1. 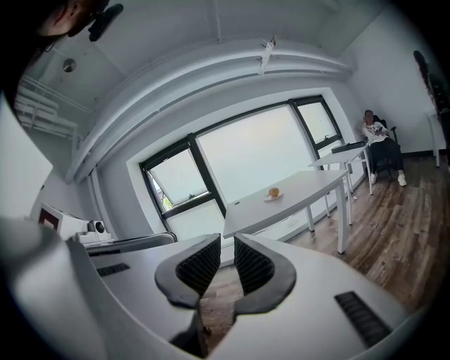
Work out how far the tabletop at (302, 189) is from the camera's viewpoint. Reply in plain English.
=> Close to 0.602 metres.
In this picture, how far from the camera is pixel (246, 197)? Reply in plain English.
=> Maybe 1.045 metres.
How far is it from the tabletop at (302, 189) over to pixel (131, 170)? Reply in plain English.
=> I'd say 1.857 metres.
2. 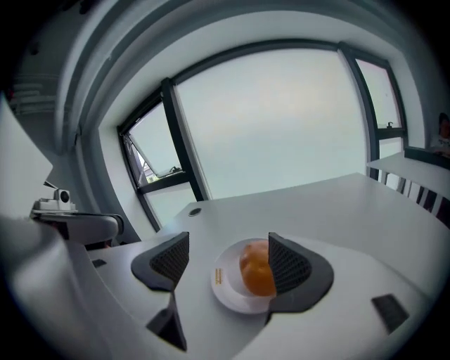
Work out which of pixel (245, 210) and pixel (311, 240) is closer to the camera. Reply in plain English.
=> Pixel (311, 240), by the look of it.
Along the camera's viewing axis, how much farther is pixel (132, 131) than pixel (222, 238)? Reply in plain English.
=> 0.743 metres behind.
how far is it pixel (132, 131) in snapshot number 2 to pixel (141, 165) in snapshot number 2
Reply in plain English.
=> Close to 0.472 metres.
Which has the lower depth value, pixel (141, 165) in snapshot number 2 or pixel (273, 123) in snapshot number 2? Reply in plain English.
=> Pixel (273, 123) in snapshot number 2 is nearer the lens.
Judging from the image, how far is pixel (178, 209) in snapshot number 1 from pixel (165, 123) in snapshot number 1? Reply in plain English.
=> Best guess: 1.133 metres.
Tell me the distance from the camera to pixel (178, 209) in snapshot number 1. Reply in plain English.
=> Roughly 1.397 metres.
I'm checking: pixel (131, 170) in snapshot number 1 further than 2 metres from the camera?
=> Nope.
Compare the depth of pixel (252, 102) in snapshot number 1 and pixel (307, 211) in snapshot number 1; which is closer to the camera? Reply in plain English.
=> Pixel (307, 211) in snapshot number 1 is closer.
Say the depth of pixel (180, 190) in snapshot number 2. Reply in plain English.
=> The camera is 0.993 metres from pixel (180, 190) in snapshot number 2.
